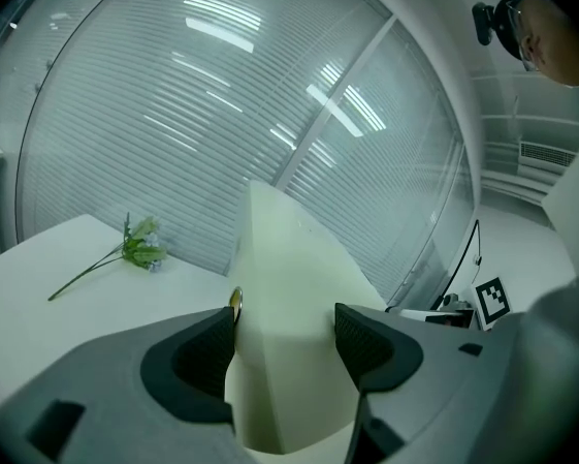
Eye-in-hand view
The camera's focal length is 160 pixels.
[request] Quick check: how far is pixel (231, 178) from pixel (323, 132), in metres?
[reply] Estimated: 0.34 m.
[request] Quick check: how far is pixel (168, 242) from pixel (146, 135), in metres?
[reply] Estimated: 0.32 m.
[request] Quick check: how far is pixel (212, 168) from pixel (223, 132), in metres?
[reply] Estimated: 0.11 m.
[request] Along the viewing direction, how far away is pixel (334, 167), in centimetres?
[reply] Approximately 52 cm.
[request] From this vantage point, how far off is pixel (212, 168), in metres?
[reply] I'd say 0.39 m.
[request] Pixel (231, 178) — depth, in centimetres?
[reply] Close to 42 cm.
